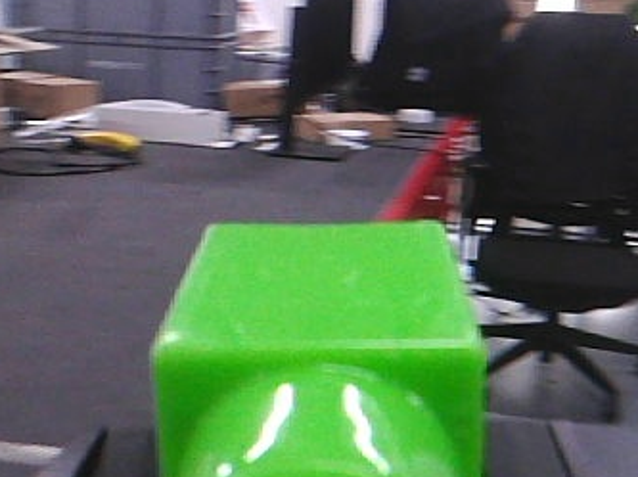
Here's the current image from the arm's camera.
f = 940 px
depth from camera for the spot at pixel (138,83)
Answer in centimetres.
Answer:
Maybe 274.7 centimetres.
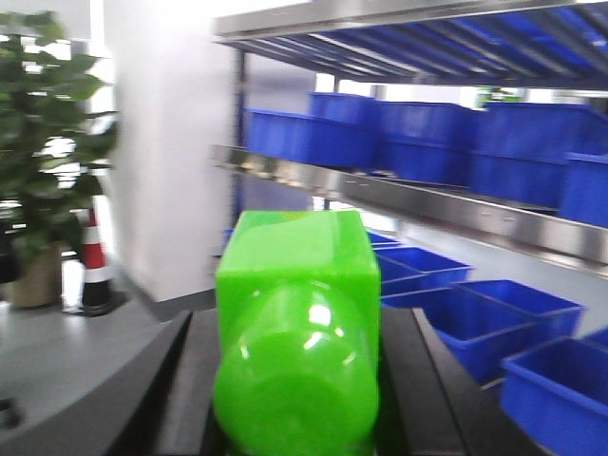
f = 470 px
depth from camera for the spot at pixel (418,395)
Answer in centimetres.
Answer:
Maybe 8.2 centimetres.
